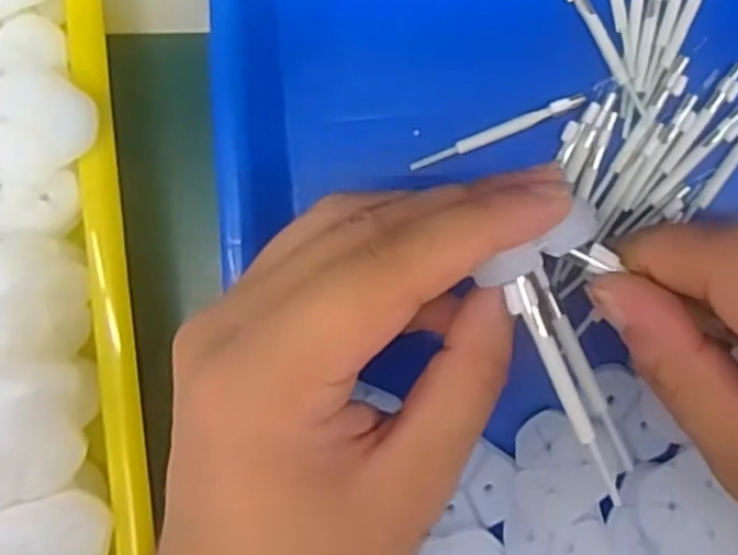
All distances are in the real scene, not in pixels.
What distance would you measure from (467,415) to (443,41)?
149mm

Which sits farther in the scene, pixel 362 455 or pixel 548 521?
pixel 548 521

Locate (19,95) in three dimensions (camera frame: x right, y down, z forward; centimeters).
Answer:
(-11.5, -6.4, 27.3)

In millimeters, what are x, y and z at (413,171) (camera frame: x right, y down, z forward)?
(18, -41, 287)

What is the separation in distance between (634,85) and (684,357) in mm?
125

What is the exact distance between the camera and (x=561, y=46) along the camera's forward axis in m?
0.274

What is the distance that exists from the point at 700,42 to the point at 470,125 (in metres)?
0.096

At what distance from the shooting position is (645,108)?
0.272 m

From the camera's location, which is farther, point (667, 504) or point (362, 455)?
point (667, 504)

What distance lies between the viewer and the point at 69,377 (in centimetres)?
28.6

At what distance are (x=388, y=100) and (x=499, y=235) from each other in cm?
12.0

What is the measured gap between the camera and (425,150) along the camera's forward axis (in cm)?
28.7

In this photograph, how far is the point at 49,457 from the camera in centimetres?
28.4

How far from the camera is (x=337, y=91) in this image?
286 mm

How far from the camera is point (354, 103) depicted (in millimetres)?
287

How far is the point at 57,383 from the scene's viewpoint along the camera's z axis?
28.3 cm

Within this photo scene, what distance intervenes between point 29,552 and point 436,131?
7.55 inches

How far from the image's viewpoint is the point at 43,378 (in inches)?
10.99

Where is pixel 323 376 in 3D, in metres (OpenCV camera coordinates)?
(-0.008, 0.021, 0.181)

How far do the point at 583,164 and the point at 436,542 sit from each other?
0.142 m

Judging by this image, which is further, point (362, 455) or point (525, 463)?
point (525, 463)
